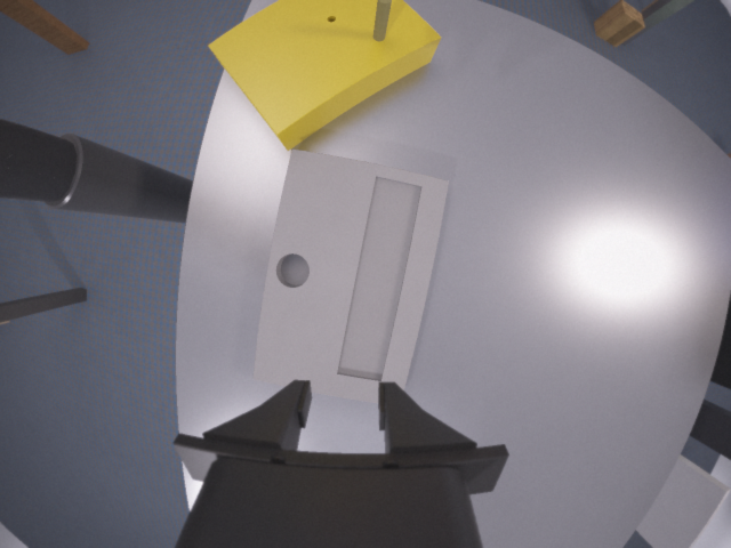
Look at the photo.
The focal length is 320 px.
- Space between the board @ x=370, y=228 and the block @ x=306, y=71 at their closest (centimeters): 0.7
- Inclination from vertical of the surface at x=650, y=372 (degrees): 90
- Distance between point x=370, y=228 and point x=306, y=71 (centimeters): 14.2
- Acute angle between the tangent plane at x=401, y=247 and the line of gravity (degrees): 90
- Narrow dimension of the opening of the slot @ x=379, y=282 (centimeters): 3.9
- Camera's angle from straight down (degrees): 6
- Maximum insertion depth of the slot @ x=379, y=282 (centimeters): 0.4
